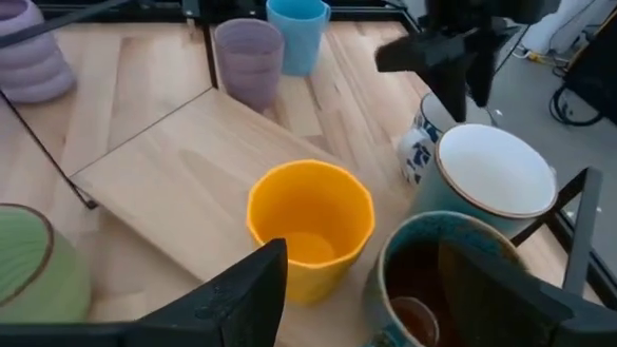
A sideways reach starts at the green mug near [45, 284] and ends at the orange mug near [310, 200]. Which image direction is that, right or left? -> right
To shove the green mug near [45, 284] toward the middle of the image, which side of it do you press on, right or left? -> left
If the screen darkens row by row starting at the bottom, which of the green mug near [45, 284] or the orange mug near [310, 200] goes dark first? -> the green mug
